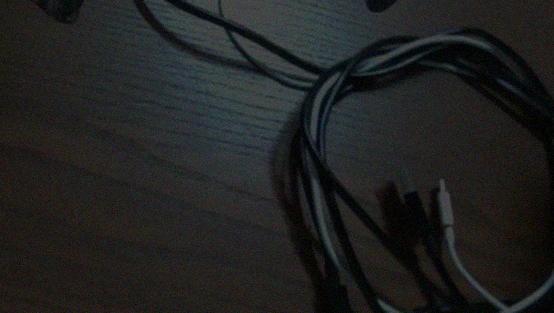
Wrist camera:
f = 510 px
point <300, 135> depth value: 250 mm
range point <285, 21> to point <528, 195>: 160 mm
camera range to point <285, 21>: 276 mm
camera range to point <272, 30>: 272 mm
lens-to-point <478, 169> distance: 282 mm
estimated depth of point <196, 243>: 227 mm
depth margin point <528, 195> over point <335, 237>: 40 mm
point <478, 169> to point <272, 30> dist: 133 mm
